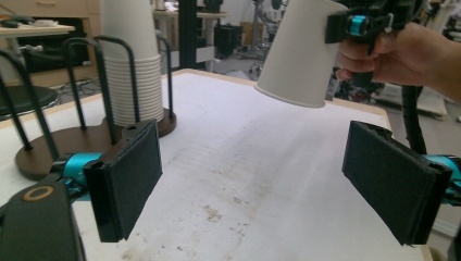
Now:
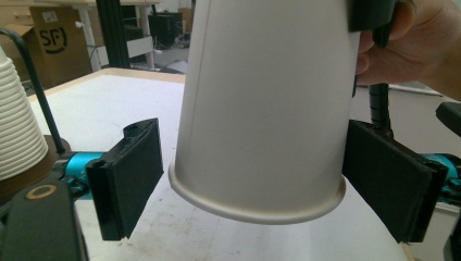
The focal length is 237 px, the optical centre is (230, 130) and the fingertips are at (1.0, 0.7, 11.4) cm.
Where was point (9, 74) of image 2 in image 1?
[156, 64]
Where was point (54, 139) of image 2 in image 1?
[169, 109]
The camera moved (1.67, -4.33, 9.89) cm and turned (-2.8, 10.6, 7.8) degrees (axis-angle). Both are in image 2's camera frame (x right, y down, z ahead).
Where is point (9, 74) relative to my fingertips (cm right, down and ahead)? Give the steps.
Same point in image 1: (156, 64)
Lens distortion: small
Without the rotation = (156, 64) rotated by (2.8, -10.6, -7.8) degrees = (93, 60)
Disparity in x = 93 − 9 = 84 px
Pixels from centre = 93 − 230 = -137 px
Depth = (focal length × move right − pixels from centre × move ahead) ÷ disparity = (237 × 1.67 − (-137) × 9.89) ÷ 84 = (395.79 − (-1354.93)) ÷ 84 = 1750.72 ÷ 84 = 20.8 cm
Right of the camera ≈ -19.6 cm
Down from the camera ≈ -5.0 cm
Offset = (right, down, depth) − fingertips = (-19.6, -5.0, 20.8) − (1.0, 0.7, 11.4) = (-20.6, -5.7, 9.4) cm
Between the fingers? no
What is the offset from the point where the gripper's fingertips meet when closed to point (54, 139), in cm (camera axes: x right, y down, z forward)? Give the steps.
Same point in image 1: (169, 109)
Lens distortion: small
Without the rotation = (169, 109) rotated by (2.8, -10.6, -7.8) degrees = (116, 108)
Disparity in x = 116 − 54 = 62 px
Pixels from centre = 116 − 230 = -114 px
Depth = (focal length × move right − pixels from centre × move ahead) ÷ disparity = (237 × 1.67 − (-114) × 9.89) ÷ 62 = (395.79 − (-1127.46)) ÷ 62 = 1523.25 ÷ 62 = 24.6 cm
Right of the camera ≈ -18.5 cm
Down from the camera ≈ 1.0 cm
Offset = (right, down, depth) − fingertips = (-18.5, 1.0, 24.6) − (1.0, 0.7, 11.4) = (-19.5, 0.3, 13.2) cm
Between the fingers? no
